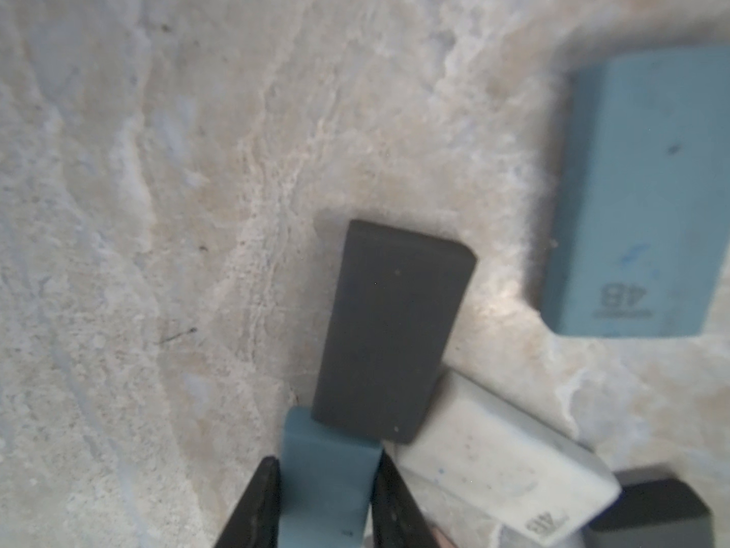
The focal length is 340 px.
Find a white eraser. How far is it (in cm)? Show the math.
Position in the image: (491, 455)
Endpoints: (426, 418), (593, 516)
Size in pixels = sqrt((593 - 426)**2 + (516 - 418)**2) = 194 px
Real size ~ 4.5 cm
Distance = focal length * real size / size in pixels = 340 * 4.5 / 194 = 7.9 cm
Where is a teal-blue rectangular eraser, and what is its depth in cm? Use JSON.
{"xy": [671, 112], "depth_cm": 5.0}
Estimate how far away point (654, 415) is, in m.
0.079
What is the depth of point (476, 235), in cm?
6.9
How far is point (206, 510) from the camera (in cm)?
11.1
